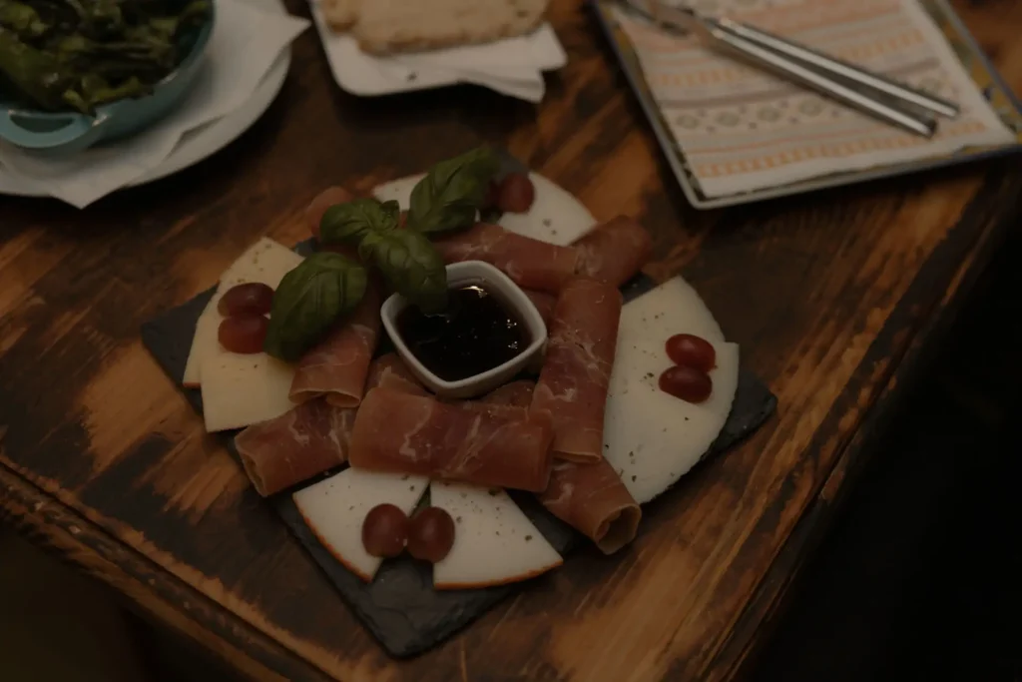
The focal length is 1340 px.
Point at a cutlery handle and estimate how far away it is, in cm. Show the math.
Location: (841, 70)
Edge pixels: (717, 20), (958, 113)
Span in the image = √((958 - 717)² + (113 - 20)²) = 258 px
Physical span ≈ 14.6 cm
Distance from the camera = focal length × physical span / span in the image = 1340 × 14.6 / 258 = 75.8 cm
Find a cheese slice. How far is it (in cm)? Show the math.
Location: (652, 412)
Edge pixels: (648, 500), (679, 278)
Span in the image = √((679 - 648)² + (500 - 278)²) = 224 px
Physical span ≈ 10.5 cm
Distance from the camera = focal length × physical span / span in the image = 1340 × 10.5 / 224 = 62.8 cm
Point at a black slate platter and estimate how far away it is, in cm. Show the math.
Location: (408, 577)
Edge pixels: (158, 362), (756, 428)
Span in the image = √((756 - 158)² + (428 - 362)²) = 602 px
Physical span ≈ 26.0 cm
Distance from the camera = focal length × physical span / span in the image = 1340 × 26.0 / 602 = 57.9 cm
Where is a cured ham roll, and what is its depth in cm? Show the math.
Location: (451, 440)
Edge pixels: (354, 426), (549, 455)
Span in the image = √((549 - 354)² + (455 - 426)²) = 197 px
Physical span ≈ 8.6 cm
Distance from the camera = focal length × physical span / span in the image = 1340 × 8.6 / 197 = 58.5 cm
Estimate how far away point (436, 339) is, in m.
0.62
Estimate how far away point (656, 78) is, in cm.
76.1
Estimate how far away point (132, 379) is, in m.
0.65
